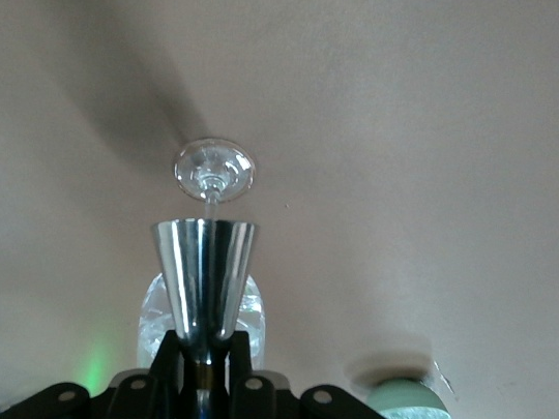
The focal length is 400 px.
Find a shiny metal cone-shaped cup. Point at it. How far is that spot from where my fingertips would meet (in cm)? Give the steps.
Where the fingertips would meet: pixel (205, 370), depth ≈ 16.4 cm
Shiny metal cone-shaped cup: pixel (203, 252), depth ≈ 13.2 cm
Ahead = object depth - fingertip depth = 13.2 - 16.4 = -3.2 cm
Right of the fingertips ≈ 0.1 cm
Down from the fingertips ≈ -5.1 cm
Total distance = sqrt(ahead^2 + right^2 + down^2) = sqrt((-3.2)^2 + 0.1^2 + (-5.1)^2) = 6.0 cm
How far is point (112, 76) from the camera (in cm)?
28.1
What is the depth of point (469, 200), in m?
0.364
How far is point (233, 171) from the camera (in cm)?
33.8
